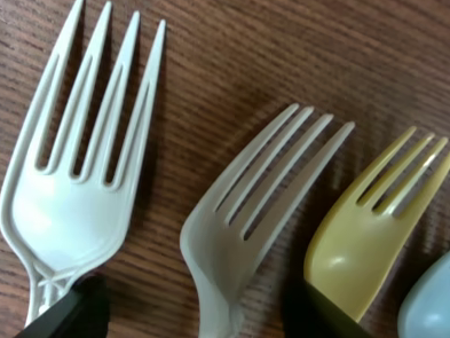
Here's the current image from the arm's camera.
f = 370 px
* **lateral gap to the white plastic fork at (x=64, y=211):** 3 cm to the left.
